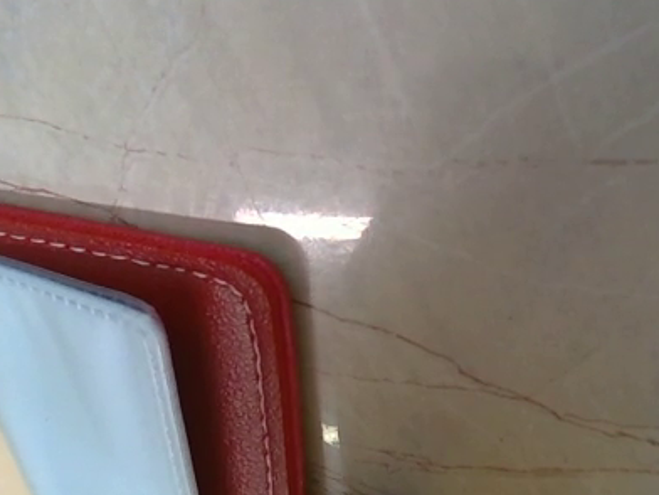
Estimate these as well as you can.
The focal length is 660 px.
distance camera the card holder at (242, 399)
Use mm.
Looks like 80 millimetres.
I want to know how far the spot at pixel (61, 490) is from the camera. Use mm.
Its depth is about 99 millimetres.
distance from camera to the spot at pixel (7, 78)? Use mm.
76 millimetres, roughly.
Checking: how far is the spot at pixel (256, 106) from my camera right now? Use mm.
Approximately 66 millimetres.
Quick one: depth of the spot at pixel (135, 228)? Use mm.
Approximately 79 millimetres.
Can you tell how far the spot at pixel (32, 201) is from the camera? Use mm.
Maybe 84 millimetres.
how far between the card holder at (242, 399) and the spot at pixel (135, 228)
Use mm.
That's roughly 24 millimetres.
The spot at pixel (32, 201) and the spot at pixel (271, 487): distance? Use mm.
Straight line: 47 millimetres.
